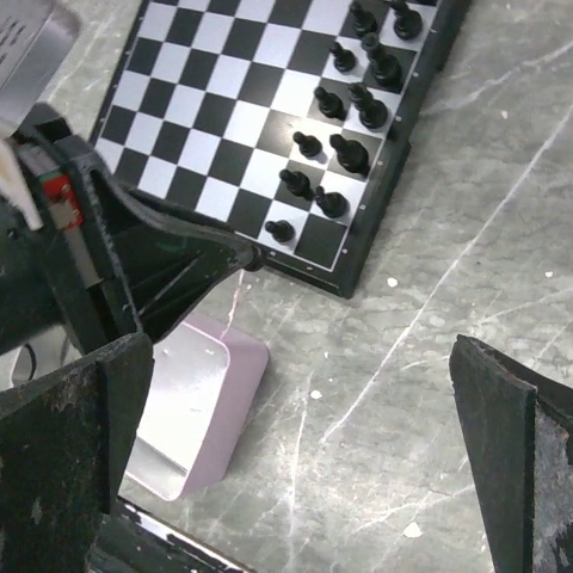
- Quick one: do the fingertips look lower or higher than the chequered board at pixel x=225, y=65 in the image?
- lower
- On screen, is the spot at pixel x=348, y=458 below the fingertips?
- yes
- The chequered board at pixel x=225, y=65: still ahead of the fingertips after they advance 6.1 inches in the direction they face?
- yes
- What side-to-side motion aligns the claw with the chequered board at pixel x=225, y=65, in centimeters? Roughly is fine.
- 7 centimeters to the left
